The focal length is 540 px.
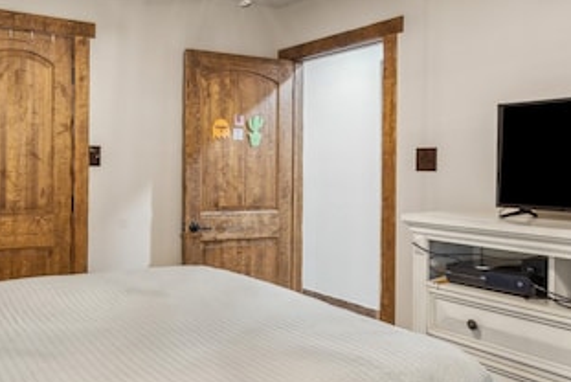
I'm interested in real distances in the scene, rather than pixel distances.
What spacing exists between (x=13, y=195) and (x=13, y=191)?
23 mm

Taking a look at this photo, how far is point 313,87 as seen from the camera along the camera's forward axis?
526cm

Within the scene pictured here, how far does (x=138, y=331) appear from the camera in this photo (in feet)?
5.45

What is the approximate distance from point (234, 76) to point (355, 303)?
92.4 inches

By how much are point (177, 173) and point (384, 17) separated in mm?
1737

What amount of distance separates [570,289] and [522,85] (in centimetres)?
107

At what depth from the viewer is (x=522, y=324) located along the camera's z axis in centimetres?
240

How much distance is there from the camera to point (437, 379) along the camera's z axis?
151cm

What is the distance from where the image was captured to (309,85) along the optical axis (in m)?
5.27

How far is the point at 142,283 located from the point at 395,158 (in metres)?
1.91

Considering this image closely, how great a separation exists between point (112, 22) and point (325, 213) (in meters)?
2.72

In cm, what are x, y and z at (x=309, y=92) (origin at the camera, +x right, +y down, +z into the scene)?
(20, -96, 528)

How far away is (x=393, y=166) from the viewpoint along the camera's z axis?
3.55m

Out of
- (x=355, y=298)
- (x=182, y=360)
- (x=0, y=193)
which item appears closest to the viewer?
(x=182, y=360)

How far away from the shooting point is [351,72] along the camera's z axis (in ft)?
16.4

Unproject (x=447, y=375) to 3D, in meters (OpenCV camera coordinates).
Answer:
(0.40, 0.47, 1.54)

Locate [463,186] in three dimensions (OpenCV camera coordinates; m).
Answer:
(0.94, -0.04, 3.20)

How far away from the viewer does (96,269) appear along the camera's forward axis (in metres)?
3.48

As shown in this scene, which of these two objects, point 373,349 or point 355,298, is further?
point 355,298

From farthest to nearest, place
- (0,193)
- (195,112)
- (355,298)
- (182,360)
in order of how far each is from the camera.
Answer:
1. (355,298)
2. (195,112)
3. (0,193)
4. (182,360)

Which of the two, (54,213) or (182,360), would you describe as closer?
(182,360)

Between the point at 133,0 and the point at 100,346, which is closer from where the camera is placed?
the point at 100,346

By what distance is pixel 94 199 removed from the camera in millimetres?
3456
